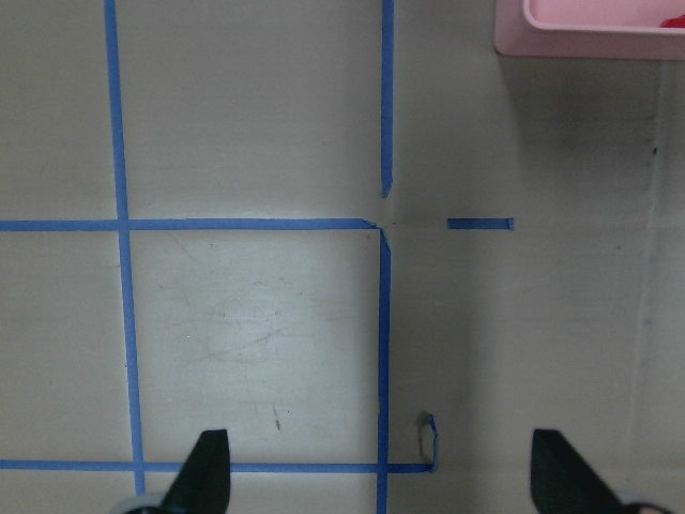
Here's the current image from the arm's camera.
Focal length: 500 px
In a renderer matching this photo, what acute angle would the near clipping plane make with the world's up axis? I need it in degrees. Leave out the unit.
82
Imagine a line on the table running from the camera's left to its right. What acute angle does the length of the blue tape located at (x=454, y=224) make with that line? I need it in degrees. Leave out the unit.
0
